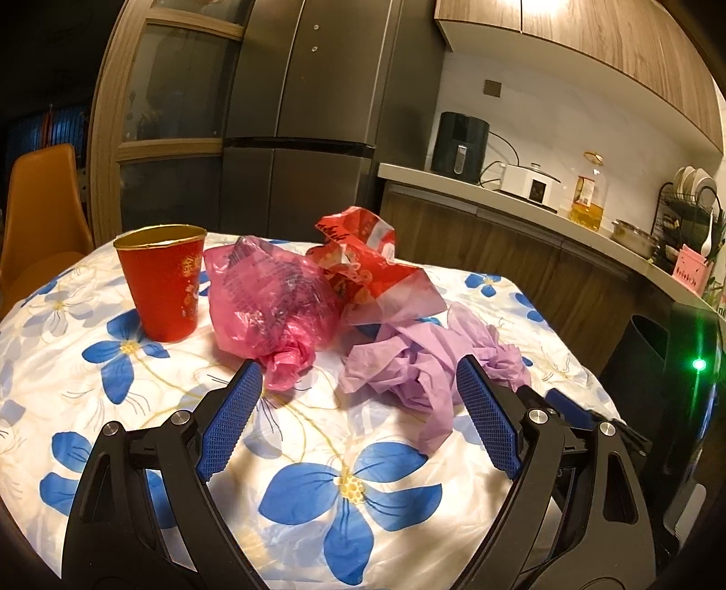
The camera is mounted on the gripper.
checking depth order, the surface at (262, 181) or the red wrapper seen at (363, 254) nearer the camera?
The red wrapper seen at (363, 254).

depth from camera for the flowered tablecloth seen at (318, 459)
13.4 cm.

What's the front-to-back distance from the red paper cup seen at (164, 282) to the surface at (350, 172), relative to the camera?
60.7 cm.

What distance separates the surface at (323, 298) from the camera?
22.1 cm.

